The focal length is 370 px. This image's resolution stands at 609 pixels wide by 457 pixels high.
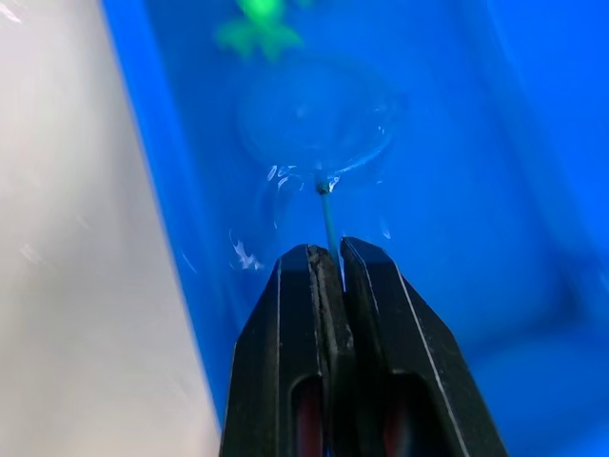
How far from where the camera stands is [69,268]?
0.500ft

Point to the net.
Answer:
(319, 128)

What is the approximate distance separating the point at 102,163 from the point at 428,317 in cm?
15.2

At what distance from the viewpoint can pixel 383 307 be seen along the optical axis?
0.209 feet

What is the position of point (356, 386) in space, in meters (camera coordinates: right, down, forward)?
(0.009, 0.027, 0.062)

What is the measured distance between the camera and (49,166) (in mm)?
159

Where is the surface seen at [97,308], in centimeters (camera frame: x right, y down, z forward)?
(-8.5, 3.4, 15.1)

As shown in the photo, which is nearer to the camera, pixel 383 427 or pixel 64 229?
pixel 383 427

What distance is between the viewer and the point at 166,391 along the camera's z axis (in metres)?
0.150

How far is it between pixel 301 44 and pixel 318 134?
0.135 feet

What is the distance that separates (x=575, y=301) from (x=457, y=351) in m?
0.150

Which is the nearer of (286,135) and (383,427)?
(383,427)

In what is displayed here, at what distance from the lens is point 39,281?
0.490 feet

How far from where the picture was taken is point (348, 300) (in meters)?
0.075

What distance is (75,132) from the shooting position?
6.36 inches

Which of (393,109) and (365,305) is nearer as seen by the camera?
(365,305)

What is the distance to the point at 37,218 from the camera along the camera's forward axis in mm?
154

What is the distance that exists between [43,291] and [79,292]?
1.4 cm
